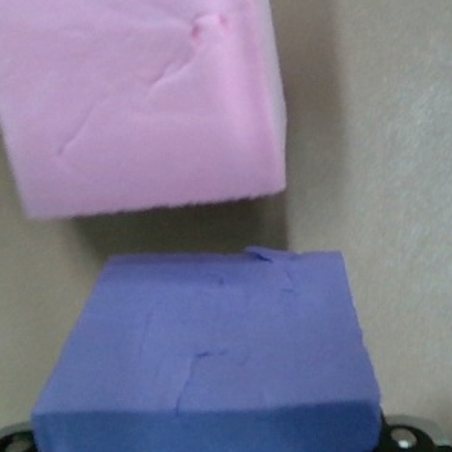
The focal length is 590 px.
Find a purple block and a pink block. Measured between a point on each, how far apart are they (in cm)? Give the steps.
Purple block: pixel (211, 393), depth ≈ 11.2 cm
Pink block: pixel (124, 34), depth ≈ 12.4 cm
Offset across the image ≈ 7.3 cm
Depth offset = 12.4 − 11.2 = 1.2 cm
Total distance = √(offset across the image² + depth offset²) = √(7.3² + 1.2²) = 7.4 cm
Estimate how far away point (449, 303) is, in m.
0.208
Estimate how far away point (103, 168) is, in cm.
13.2
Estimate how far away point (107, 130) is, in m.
0.130
